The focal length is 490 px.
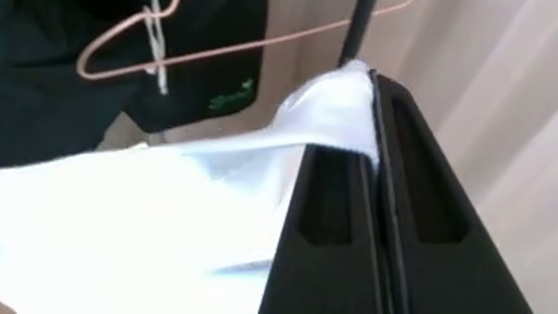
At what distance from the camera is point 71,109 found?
2.627 feet

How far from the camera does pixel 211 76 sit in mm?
846

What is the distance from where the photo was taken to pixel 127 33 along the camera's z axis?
675 mm

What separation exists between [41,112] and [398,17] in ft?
1.960

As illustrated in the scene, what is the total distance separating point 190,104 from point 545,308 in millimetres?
1185

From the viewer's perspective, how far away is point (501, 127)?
92.2 centimetres

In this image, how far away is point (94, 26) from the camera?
0.645 m

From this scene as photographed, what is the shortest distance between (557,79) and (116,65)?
699mm

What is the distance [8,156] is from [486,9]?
0.798 meters

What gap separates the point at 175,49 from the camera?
0.748 metres

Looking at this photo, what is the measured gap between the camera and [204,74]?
0.833m

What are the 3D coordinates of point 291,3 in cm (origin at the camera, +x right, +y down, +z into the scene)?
(2.6, -28.4, 89.4)

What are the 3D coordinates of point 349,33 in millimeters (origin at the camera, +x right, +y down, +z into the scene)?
(80, -137, 536)

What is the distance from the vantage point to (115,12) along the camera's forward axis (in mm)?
665

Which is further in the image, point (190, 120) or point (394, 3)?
point (190, 120)

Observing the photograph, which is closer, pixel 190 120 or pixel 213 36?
pixel 213 36

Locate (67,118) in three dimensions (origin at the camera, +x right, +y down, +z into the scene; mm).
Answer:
(-333, -63, 814)

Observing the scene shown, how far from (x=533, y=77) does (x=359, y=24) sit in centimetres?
45.2

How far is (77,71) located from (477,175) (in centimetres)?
82.7

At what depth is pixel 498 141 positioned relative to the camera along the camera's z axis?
37.58 inches
